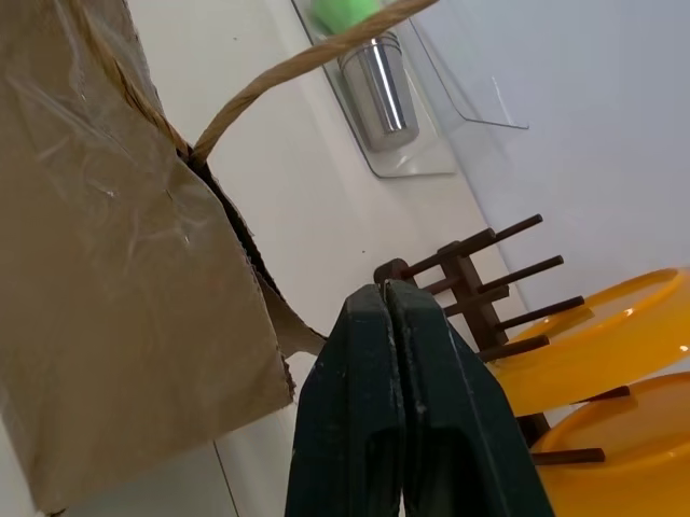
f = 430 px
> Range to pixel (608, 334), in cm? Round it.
23 centimeters
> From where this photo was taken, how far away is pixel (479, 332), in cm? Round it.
38 centimeters
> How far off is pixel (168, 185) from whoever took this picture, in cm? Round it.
11 centimeters
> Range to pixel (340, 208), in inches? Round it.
14 inches
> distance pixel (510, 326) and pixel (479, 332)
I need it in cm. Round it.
4 centimeters
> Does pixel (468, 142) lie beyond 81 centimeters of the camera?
No
